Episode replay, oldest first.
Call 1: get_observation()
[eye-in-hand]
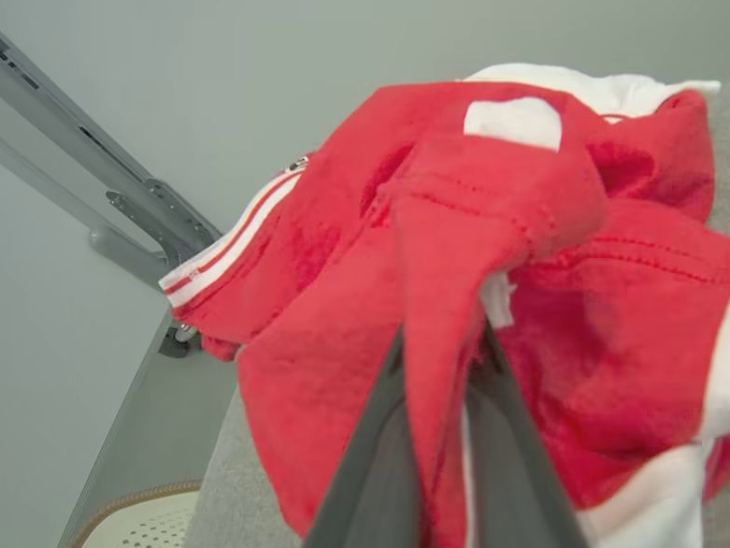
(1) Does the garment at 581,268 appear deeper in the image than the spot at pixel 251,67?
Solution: No.
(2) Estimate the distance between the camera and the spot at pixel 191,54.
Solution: 60.0cm.
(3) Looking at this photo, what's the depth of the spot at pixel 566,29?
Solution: 46.6cm.
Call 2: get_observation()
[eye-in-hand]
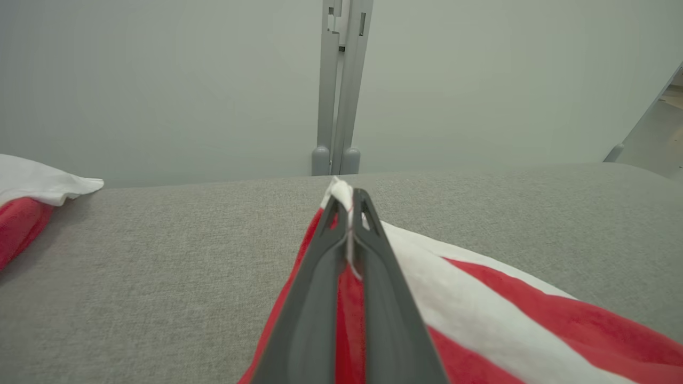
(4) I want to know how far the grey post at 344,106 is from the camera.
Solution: 52.7cm.
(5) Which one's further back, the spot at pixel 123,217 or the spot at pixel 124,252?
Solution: The spot at pixel 123,217.
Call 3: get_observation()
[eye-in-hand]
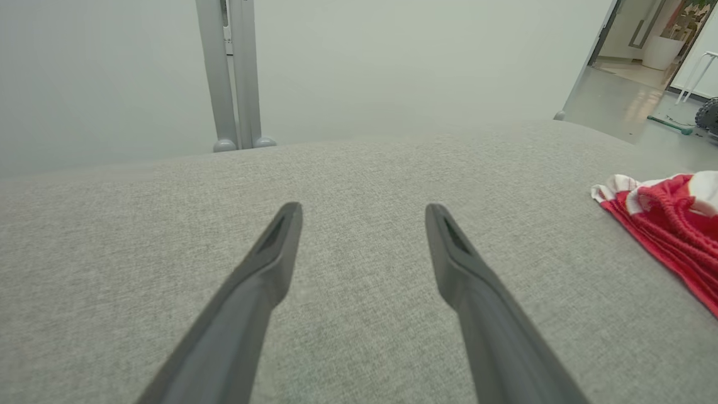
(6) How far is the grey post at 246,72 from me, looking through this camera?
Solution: 50.5cm.
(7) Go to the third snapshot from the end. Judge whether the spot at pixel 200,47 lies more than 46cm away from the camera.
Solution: Yes.
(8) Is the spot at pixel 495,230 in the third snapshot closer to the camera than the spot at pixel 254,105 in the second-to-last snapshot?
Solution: Yes.
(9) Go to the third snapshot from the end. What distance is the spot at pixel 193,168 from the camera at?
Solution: 76.5cm.
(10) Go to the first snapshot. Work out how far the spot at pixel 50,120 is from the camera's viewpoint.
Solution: 69.2cm.
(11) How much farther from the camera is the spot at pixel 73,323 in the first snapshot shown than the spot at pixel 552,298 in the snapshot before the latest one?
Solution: 51.5cm.
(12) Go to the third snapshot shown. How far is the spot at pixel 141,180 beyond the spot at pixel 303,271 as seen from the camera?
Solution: 5.8cm.
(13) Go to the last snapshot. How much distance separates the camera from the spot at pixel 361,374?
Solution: 12.3cm.
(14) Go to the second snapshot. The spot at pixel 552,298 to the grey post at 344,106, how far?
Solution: 45.2cm.
